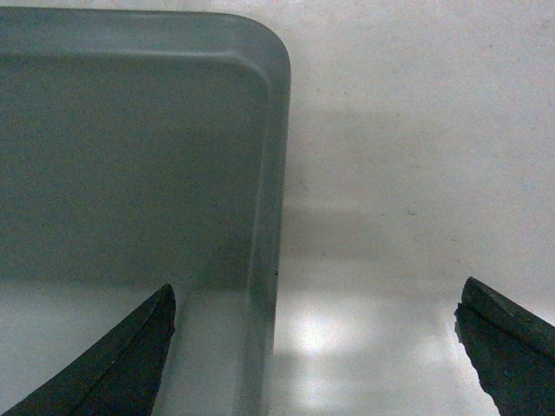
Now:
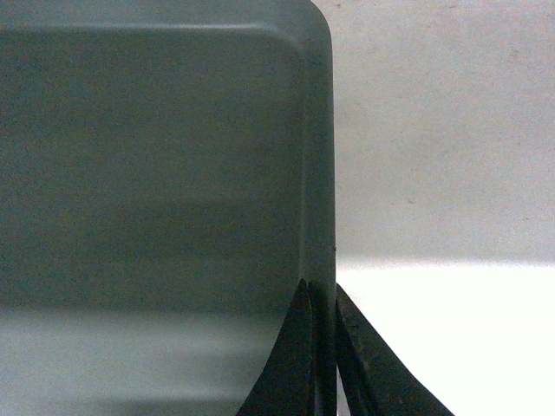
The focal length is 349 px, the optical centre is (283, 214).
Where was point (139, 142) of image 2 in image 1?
out of view
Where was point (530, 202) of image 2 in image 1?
out of view
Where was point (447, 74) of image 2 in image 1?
[463, 43]
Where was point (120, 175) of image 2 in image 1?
out of view
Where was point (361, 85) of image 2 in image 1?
[349, 52]
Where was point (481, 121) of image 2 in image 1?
[514, 101]
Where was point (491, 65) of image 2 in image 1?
[522, 33]
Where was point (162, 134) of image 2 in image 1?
out of view
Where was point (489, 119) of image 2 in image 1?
[525, 98]
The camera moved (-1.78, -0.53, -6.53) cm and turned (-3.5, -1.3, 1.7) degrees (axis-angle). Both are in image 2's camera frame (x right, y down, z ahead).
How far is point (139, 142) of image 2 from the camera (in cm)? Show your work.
Same point in image 1: out of view, so can't triangulate
Estimated depth ~ 13.1 cm
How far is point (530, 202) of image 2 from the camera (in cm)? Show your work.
Same point in image 1: out of view, so can't triangulate
Estimated depth ~ 19.0 cm
